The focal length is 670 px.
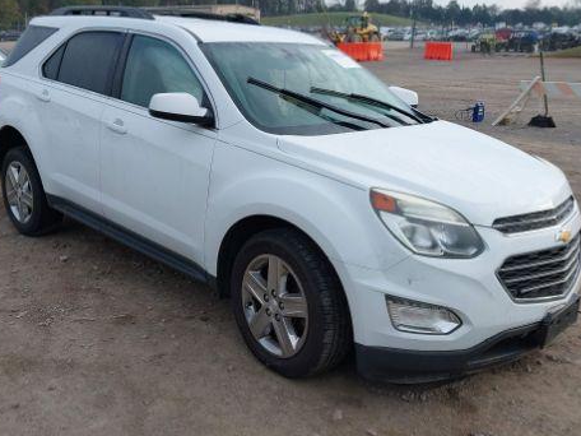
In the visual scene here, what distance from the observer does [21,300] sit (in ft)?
14.4

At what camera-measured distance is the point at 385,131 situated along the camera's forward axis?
3.88m

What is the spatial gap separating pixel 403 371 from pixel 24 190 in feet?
12.1

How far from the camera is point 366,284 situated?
302 centimetres

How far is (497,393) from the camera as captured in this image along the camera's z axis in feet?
11.6

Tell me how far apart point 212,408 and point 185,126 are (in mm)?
1590

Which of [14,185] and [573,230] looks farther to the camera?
[14,185]

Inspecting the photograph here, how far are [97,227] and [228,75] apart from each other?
1561 mm

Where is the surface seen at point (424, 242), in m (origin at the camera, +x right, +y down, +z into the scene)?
(0.59, 0.11, 3.01)

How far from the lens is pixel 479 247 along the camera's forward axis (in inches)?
119

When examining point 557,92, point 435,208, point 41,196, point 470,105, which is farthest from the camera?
point 470,105

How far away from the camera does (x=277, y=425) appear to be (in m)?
3.17

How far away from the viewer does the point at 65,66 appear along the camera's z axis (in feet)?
16.1

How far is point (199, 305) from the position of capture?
4420 millimetres

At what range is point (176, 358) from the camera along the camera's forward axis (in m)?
3.74

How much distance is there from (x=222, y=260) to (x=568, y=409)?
1932 mm

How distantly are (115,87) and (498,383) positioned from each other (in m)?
2.98

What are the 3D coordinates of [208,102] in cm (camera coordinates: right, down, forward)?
(-47, -66, 378)

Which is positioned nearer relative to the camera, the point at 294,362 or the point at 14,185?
the point at 294,362

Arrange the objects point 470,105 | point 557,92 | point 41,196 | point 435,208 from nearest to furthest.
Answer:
point 435,208
point 41,196
point 557,92
point 470,105

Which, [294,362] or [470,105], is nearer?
[294,362]

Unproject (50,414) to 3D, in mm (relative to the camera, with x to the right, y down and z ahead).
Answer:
(-1157, 950, 3154)

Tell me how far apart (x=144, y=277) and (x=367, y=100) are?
2043 millimetres
